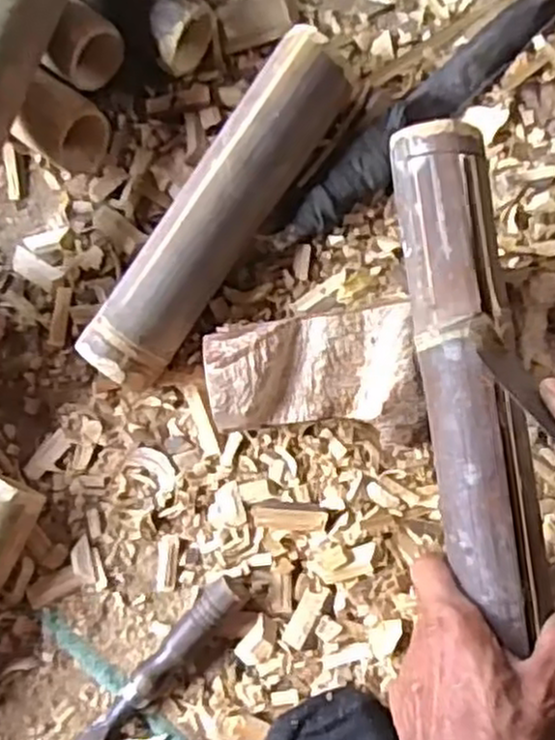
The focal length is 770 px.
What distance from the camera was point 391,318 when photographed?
1.641 ft

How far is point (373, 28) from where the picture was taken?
58.5 cm

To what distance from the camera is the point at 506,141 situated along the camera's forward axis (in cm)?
55.2

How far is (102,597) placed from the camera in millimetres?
545

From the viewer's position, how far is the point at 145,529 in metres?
0.550

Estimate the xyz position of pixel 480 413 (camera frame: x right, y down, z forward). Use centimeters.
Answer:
(11.5, 2.6, 43.5)

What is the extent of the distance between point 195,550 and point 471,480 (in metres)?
0.212

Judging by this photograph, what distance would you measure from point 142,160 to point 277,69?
0.129 metres

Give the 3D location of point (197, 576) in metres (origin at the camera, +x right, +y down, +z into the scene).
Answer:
(-0.057, 0.148, 0.542)

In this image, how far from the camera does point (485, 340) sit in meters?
0.408

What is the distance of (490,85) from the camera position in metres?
0.559

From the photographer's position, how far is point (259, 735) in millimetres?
511

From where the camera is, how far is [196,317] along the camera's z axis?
0.550m

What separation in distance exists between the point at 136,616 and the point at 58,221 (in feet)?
0.997

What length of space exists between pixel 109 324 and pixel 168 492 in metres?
0.126

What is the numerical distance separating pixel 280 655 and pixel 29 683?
7.34 inches

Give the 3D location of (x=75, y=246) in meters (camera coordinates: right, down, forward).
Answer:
(-0.153, -0.092, 0.595)

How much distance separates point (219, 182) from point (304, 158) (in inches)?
2.71
